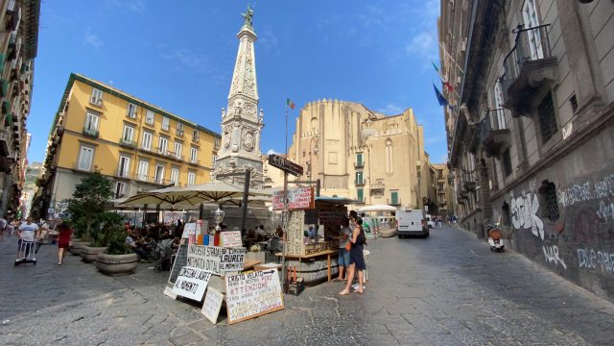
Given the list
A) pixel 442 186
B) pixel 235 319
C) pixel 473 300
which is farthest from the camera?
pixel 442 186

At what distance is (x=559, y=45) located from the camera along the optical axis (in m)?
6.46

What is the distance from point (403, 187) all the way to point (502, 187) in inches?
1307

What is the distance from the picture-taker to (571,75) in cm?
602

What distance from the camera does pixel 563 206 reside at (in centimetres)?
640

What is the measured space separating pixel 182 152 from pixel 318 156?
2241cm

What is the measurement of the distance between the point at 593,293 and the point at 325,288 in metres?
4.94

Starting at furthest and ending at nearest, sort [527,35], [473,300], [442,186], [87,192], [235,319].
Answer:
[442,186]
[87,192]
[527,35]
[473,300]
[235,319]

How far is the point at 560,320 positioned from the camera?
420 centimetres

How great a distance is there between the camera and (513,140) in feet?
34.0

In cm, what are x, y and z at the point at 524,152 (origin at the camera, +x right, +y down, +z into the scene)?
(693, -66, 935)

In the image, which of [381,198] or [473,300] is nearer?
[473,300]

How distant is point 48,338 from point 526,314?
6635 mm

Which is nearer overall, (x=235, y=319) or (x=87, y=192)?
(x=235, y=319)

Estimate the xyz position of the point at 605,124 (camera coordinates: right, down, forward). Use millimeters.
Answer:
(4668, -757, 4582)

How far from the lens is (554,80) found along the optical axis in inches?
262

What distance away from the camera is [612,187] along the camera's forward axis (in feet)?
15.1

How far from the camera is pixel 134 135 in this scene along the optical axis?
33281 mm

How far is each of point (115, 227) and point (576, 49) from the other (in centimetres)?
1249

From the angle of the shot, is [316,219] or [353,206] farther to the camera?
[353,206]

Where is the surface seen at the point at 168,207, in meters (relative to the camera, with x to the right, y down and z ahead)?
(-7.26, 1.78, 15.35)

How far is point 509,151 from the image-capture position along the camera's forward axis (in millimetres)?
11125

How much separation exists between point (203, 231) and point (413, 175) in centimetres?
4310
